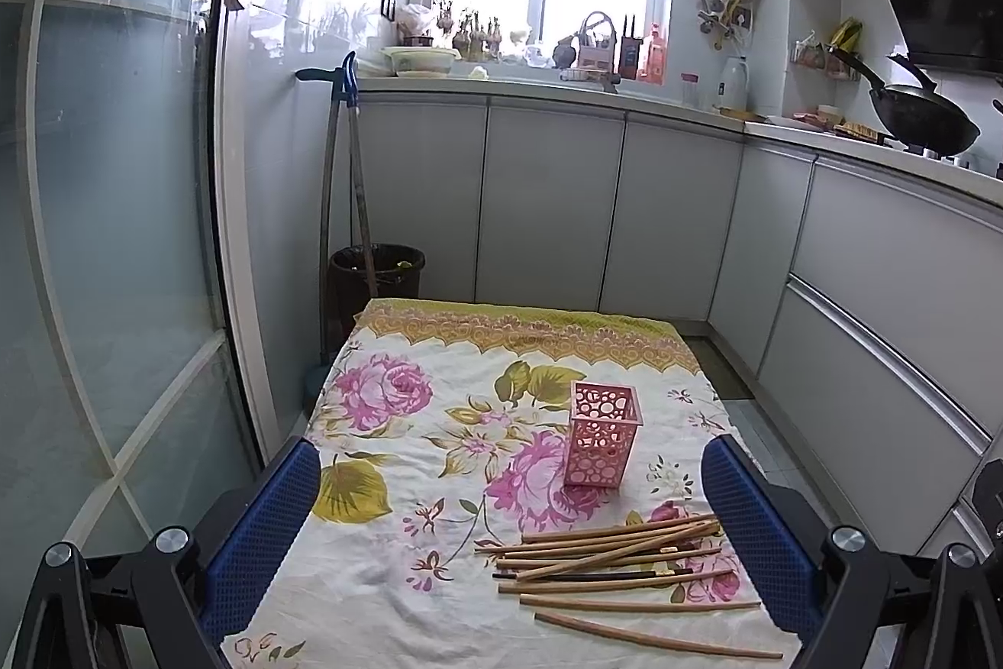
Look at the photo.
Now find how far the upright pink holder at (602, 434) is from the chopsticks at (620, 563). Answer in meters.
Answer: It comes to 0.138 m.
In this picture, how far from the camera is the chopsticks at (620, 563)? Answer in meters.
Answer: 0.405 m, roughly.
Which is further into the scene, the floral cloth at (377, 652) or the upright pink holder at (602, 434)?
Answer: I'd go with the upright pink holder.
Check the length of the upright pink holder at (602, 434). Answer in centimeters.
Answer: About 12.2 cm, I think.
